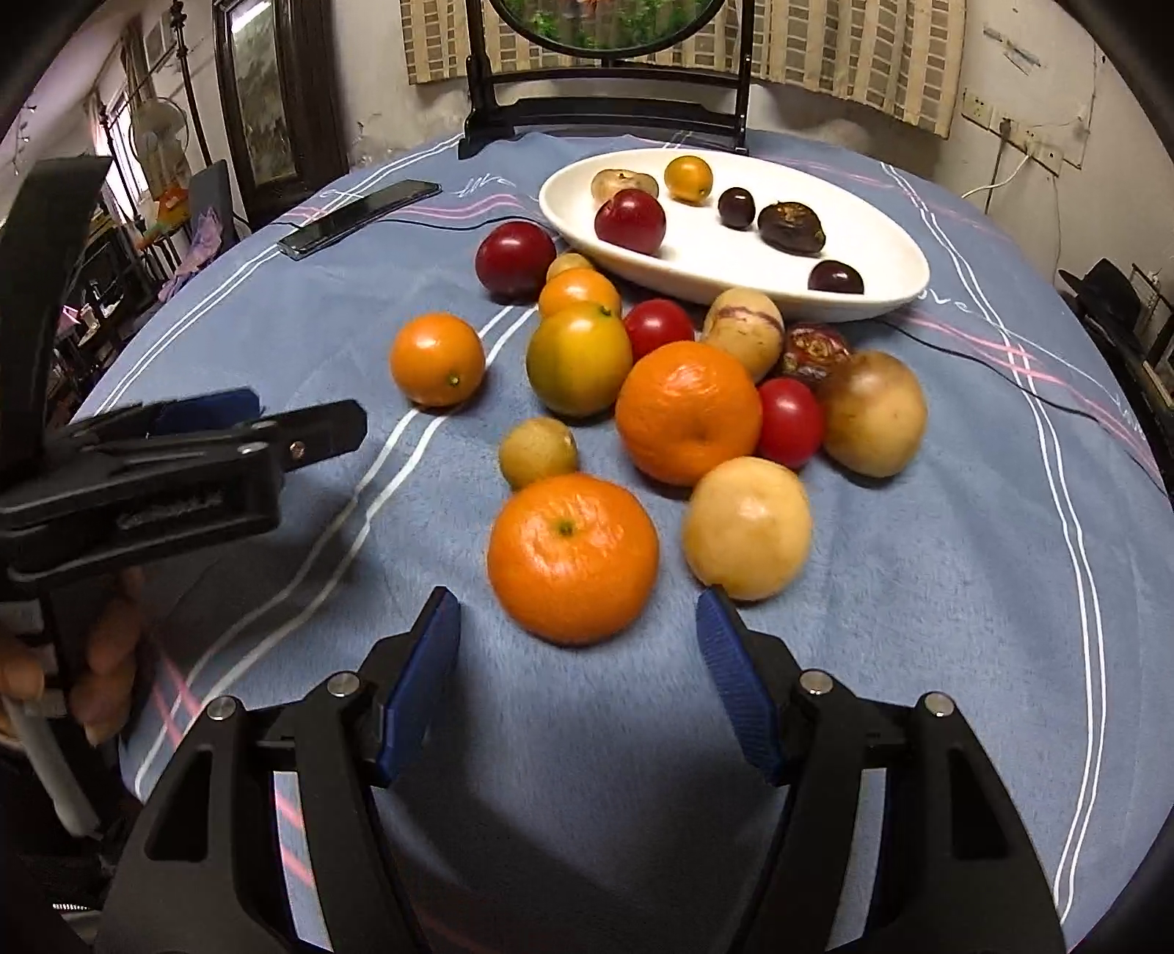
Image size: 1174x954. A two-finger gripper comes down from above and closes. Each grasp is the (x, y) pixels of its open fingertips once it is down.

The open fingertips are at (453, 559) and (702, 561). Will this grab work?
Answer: No

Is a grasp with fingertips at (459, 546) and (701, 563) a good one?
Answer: No

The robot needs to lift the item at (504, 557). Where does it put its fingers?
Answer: [[559, 719], [581, 461]]

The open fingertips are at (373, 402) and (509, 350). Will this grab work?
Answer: Yes

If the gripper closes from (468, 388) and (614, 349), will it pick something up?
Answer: No

